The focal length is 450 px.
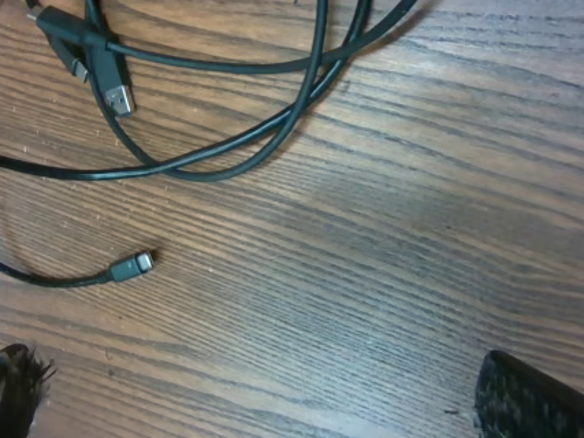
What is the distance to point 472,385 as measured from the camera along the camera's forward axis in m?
0.19

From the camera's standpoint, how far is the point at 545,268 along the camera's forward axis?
16.9cm

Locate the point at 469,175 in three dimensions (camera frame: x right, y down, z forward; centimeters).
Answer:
(6.6, -1.6, 17.0)

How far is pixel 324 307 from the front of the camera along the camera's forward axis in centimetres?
20.1

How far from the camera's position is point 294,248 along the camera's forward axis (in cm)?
19.9

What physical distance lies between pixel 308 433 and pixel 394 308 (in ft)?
0.26

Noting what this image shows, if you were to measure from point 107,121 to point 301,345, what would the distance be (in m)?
0.14

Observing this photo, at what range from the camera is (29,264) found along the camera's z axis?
25.7cm

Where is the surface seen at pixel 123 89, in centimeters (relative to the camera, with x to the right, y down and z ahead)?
(-8.0, -6.1, 20.3)

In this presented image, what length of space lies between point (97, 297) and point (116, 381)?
5.1 centimetres

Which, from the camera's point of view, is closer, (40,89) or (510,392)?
(510,392)

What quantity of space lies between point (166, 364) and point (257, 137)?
13.4 cm

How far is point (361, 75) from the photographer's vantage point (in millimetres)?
175

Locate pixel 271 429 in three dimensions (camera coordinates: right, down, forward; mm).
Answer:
(-11, 106, 225)

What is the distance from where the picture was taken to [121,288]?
0.24 meters

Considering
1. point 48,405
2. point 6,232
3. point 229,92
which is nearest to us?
point 229,92

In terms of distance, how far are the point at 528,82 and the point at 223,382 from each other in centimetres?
19.0

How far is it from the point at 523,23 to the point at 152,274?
194 millimetres

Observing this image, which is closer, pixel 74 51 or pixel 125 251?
pixel 74 51

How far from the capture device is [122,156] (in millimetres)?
219

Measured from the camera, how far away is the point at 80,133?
224 mm

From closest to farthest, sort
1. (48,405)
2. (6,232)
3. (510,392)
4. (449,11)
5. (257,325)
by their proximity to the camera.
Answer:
(510,392), (449,11), (257,325), (6,232), (48,405)
